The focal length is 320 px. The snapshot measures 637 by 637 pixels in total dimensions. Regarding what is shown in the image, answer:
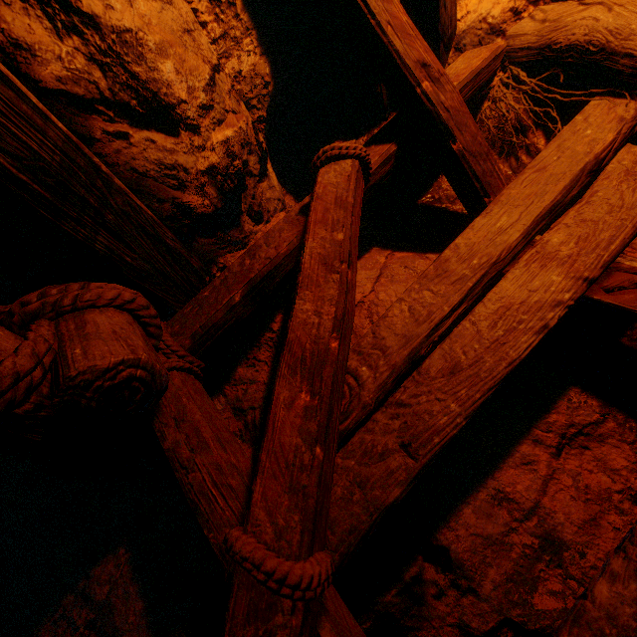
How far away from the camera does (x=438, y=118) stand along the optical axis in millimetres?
1486

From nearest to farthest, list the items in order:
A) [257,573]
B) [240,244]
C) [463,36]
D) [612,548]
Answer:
1. [257,573]
2. [612,548]
3. [240,244]
4. [463,36]

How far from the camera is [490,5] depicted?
1675mm

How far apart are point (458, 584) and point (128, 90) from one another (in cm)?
213

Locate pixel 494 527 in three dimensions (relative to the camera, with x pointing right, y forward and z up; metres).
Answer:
(0.68, 1.23, -0.80)

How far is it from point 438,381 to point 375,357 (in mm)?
252

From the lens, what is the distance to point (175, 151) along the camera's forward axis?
129 centimetres

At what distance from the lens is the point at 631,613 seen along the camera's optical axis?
0.77 m

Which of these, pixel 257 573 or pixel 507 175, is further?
pixel 507 175

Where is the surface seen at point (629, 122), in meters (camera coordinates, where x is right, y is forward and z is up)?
(1.40, 1.44, 0.88)

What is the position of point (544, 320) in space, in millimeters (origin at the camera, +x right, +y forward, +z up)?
(821, 1154, -9)

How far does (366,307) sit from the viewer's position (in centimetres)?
170

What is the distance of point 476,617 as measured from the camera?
1112 mm

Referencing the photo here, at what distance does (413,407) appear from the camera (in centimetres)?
115

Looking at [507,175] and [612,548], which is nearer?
[612,548]

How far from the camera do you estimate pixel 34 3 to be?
34.8 inches

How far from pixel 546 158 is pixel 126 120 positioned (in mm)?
1775

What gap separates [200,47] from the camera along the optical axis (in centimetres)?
134

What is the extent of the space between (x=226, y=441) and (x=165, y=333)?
22.6 inches

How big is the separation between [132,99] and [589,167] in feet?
6.16

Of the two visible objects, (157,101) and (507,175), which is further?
(507,175)

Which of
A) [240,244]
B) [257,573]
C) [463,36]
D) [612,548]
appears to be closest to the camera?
[257,573]

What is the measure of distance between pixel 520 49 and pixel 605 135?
0.69 m
